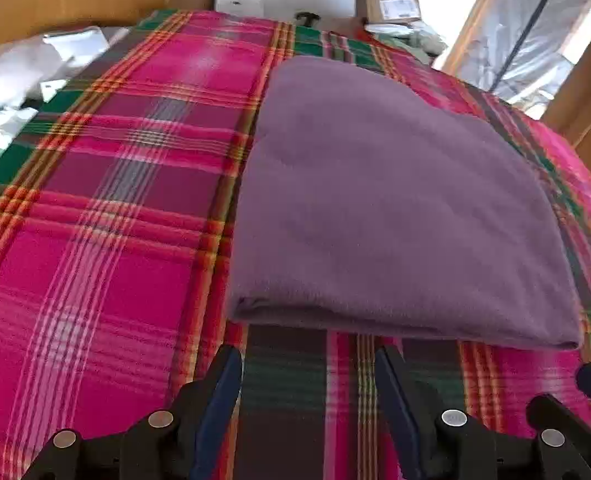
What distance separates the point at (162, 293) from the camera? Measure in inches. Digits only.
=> 6.3
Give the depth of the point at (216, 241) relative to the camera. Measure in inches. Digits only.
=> 7.3
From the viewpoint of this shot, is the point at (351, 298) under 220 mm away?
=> Yes
